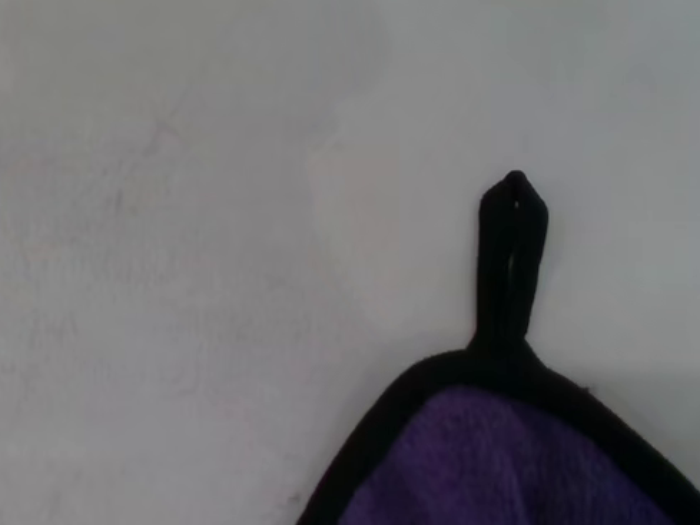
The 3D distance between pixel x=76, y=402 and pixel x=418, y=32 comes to 141 mm.
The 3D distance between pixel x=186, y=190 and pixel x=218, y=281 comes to 26 mm.
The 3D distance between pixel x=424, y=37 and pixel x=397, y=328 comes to 90 mm.
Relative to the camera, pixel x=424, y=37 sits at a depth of 253 mm.
